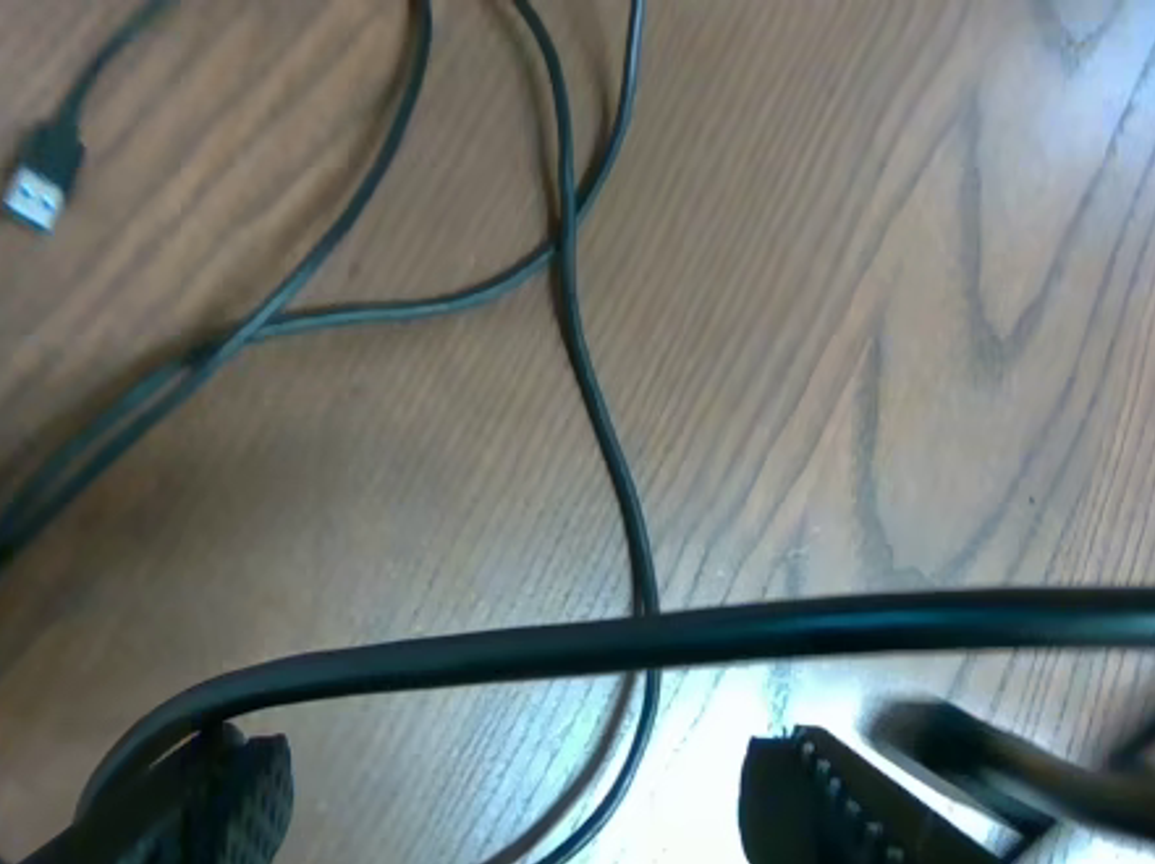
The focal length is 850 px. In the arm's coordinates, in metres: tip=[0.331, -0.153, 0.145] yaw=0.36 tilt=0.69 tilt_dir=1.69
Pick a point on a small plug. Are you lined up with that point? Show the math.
Small plug: pixel (53, 153)
Going straight down, the gripper lands at: (412, 700)
Error right in the picture ≈ -0.109 m
Error up in the picture ≈ 0.151 m
Picture right, in the arm's axes = (cos(yaw), sin(yaw)) = (cos(0.36), sin(0.36)) = (0.936, 0.352)
Picture up, in the arm's axes = (-sin(yaw), cos(yaw)) = (-0.352, 0.936)
Move = error right × picture right + error up × picture up = -0.109 × (0.936, 0.352) + 0.151 × (-0.352, 0.936) = (-0.155, 0.103) m
Goal = tip + move = (0.331, -0.153) + (-0.155, 0.103) = (0.176, -0.050) m
Length of the move = √((-0.155)² + 0.103²) = 0.186 m
Lined up (within 0.02 m)? 0.186 ≥ 0.02, so no
